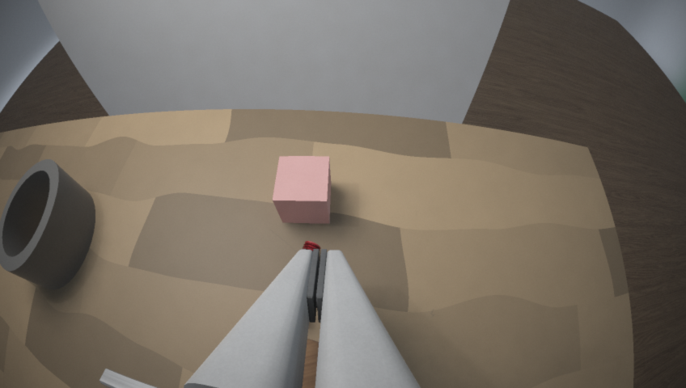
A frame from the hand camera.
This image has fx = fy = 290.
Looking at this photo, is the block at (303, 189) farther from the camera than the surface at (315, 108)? Nope
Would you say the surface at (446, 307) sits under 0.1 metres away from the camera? Nope
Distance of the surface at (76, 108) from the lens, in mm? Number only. 1418
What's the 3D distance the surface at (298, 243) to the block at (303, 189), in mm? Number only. 36
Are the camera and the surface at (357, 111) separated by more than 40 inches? Nope
